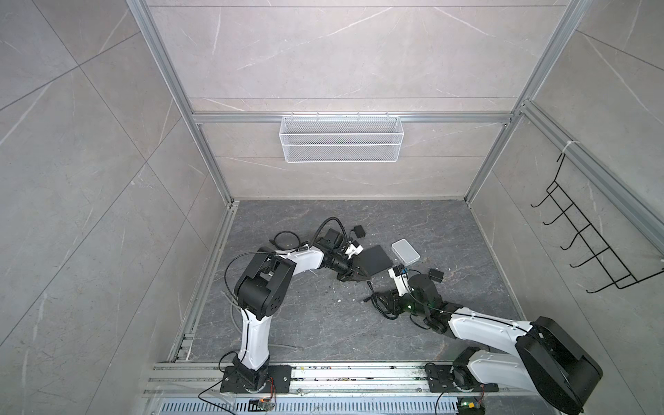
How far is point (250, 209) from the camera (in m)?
1.195
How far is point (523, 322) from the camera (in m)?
0.493
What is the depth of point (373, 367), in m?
0.782
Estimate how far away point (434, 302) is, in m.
0.685
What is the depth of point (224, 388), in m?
0.731
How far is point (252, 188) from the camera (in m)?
1.224
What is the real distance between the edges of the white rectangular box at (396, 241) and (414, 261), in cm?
11.0
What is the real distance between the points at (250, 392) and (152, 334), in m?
0.354
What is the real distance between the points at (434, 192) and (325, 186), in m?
0.546
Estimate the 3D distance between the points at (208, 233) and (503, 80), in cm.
126.4
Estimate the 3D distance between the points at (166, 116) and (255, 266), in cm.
65.1
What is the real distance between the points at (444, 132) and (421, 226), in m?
0.402
